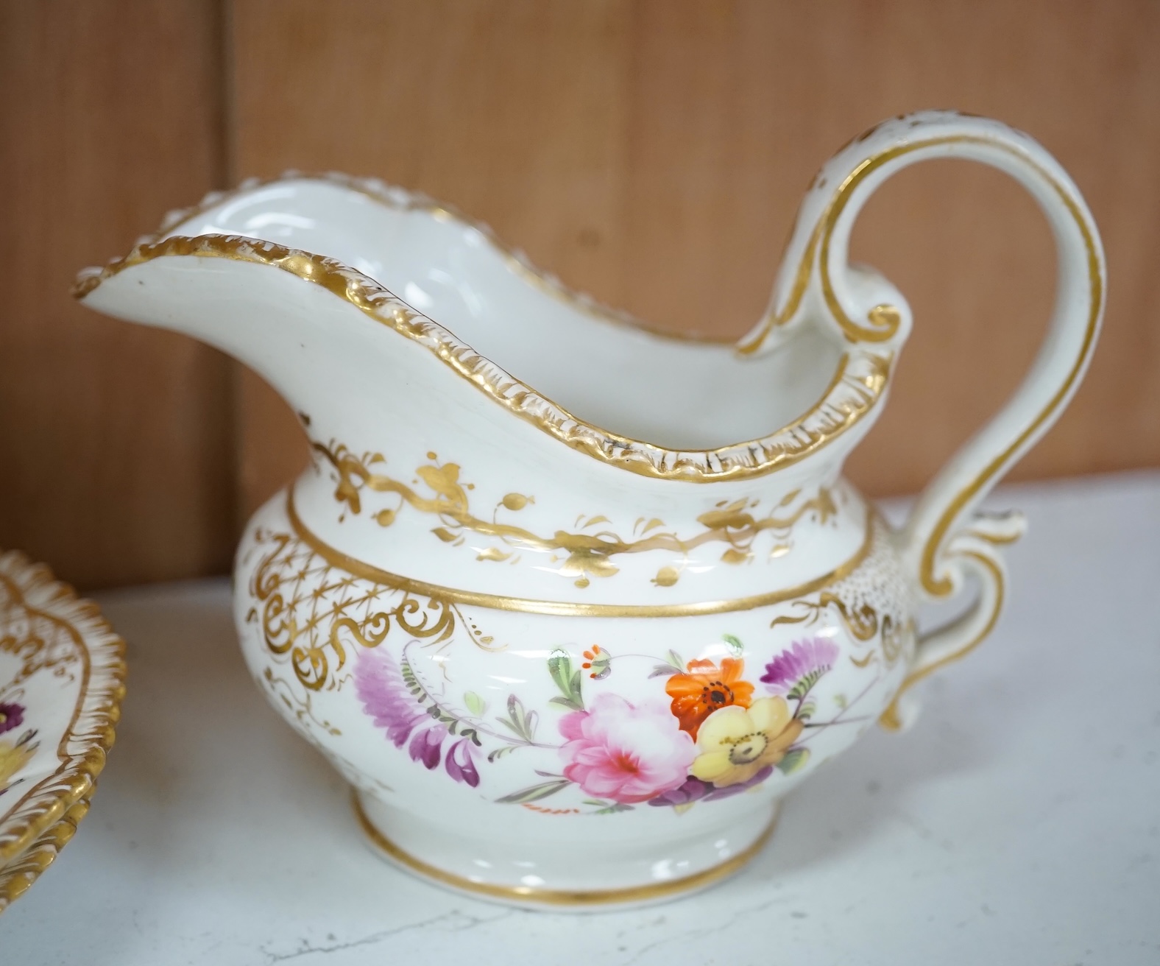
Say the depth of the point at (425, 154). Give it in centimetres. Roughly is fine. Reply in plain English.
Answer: The distance from the camera to the point at (425, 154) is 36 cm.
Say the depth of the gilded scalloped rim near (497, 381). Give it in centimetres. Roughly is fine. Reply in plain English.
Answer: The distance from the camera to the gilded scalloped rim near (497, 381) is 25 cm.
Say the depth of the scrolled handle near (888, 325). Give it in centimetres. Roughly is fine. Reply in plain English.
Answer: The distance from the camera to the scrolled handle near (888, 325) is 28 cm.
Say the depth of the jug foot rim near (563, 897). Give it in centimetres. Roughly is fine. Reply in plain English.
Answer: The distance from the camera to the jug foot rim near (563, 897) is 28 cm.
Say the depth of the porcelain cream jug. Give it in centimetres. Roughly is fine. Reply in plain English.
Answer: The distance from the camera to the porcelain cream jug is 26 cm.
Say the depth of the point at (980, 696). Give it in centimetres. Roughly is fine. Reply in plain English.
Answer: The distance from the camera to the point at (980, 696) is 35 cm.
